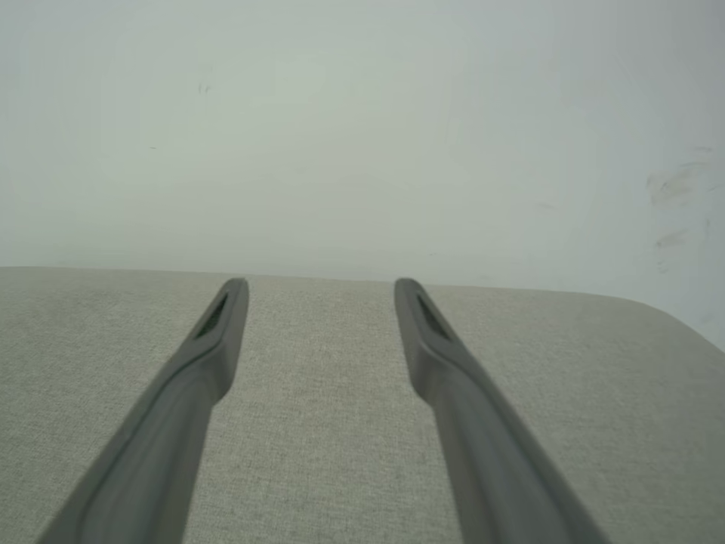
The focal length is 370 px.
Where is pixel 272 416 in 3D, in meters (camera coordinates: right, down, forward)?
(-0.067, 0.107, 0.267)

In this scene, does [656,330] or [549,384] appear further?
[656,330]

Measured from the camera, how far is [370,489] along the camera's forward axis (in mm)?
228

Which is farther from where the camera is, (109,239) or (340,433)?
(109,239)

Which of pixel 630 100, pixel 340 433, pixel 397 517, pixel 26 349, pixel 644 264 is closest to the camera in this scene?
pixel 397 517

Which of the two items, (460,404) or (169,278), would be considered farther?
(169,278)

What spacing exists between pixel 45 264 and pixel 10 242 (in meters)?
0.09

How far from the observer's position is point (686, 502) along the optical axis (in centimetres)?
23.9

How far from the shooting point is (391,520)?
0.21 meters

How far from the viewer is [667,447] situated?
27.7 cm

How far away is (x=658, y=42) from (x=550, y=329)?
0.44 meters

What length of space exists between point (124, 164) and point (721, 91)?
36.80 inches

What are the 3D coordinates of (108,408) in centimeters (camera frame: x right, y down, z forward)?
(-19.6, 10.6, 26.0)

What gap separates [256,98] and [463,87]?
1.028ft

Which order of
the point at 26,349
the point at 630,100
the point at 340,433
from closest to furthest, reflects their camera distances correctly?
the point at 340,433 → the point at 26,349 → the point at 630,100

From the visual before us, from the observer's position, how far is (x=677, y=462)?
0.874 ft

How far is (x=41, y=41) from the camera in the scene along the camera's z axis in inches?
20.80

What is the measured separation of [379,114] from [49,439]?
55.3 cm

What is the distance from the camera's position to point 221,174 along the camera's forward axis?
0.61 meters

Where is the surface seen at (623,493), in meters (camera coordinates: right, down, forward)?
(0.162, 0.138, 0.242)

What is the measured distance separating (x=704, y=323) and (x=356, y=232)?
24.74 inches

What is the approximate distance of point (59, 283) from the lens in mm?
456

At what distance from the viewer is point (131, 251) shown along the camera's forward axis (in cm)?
67.4
